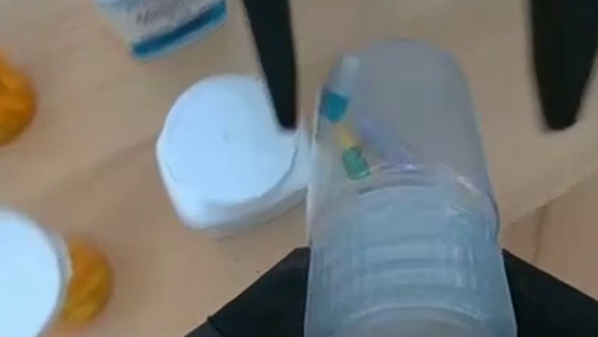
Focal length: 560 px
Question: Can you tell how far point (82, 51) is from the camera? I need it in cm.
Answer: 26.1 centimetres

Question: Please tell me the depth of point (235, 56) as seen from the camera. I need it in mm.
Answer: 265 millimetres

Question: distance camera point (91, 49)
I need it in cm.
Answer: 26.1 centimetres

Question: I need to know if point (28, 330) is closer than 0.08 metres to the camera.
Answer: nope

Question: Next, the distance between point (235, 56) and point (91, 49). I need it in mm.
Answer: 64 millimetres

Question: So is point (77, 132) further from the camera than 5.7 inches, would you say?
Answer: yep

